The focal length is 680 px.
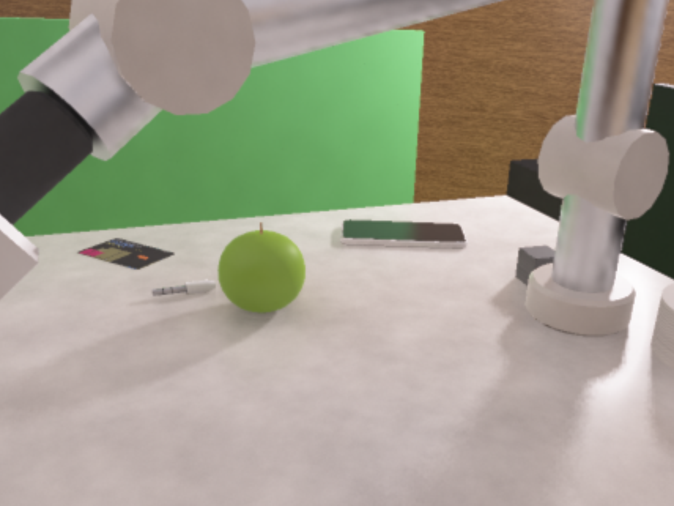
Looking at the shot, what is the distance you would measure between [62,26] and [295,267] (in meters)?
0.645

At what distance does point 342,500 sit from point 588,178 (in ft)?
1.062

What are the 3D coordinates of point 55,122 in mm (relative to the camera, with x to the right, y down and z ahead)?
(-133, -62, 341)

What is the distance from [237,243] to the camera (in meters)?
0.592

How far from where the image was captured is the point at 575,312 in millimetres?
569

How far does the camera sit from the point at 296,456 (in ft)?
1.399

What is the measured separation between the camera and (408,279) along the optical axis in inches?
27.14

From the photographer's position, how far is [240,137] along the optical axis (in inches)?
45.52

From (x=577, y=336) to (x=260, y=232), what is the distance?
292 mm

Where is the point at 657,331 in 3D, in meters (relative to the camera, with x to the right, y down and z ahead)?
(0.270, 0.066, 0.546)

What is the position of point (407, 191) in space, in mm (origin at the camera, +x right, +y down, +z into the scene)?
(136, -118, 1301)

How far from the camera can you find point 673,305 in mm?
529

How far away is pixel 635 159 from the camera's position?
524 mm

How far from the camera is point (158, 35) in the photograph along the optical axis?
34.5 cm

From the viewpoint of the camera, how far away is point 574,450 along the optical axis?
1.412 ft
